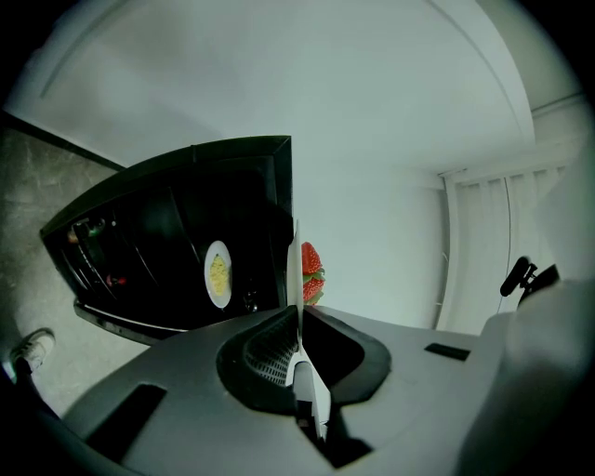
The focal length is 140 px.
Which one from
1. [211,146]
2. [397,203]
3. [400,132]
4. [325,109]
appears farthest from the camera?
[397,203]

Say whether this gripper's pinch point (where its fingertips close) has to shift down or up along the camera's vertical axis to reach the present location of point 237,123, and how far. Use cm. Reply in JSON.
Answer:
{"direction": "up", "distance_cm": 54.7}

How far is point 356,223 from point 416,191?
755 millimetres

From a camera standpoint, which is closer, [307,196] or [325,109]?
[325,109]

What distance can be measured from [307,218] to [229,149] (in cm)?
83.8

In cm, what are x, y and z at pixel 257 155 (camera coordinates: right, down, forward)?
(-4.7, -9.1, 14.2)

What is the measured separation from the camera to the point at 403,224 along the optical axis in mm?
1056

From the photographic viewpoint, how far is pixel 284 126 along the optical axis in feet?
1.87

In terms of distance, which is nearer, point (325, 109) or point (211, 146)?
point (211, 146)

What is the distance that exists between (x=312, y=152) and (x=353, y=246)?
720 millimetres

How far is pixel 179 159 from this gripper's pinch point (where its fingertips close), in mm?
213

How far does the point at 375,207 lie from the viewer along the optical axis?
1.01 meters

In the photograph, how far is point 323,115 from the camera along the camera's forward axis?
1.668ft

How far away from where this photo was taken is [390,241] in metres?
1.05

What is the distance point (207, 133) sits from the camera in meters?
0.48

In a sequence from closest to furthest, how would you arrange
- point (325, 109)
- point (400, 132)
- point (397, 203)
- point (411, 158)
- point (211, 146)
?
point (211, 146) < point (325, 109) < point (400, 132) < point (411, 158) < point (397, 203)

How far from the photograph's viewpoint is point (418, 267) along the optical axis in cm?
110.1

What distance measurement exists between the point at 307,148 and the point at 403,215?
3.162 ft

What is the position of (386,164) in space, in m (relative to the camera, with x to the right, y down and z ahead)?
(0.696, -0.579, 0.947)

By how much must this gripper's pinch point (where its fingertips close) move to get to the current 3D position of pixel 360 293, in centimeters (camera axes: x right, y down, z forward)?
(48.8, 41.1, 93.3)

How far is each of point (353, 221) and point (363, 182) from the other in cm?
31.7

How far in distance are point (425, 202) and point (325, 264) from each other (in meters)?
1.17

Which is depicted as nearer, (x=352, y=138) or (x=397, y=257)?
(x=352, y=138)

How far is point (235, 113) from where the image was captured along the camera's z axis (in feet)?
1.42

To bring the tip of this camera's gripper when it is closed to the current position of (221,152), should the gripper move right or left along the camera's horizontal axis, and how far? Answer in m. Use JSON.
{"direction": "left", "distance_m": 0.096}

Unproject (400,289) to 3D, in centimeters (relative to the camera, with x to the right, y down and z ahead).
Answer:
(93.2, 49.4, 108.9)

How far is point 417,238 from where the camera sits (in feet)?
3.56
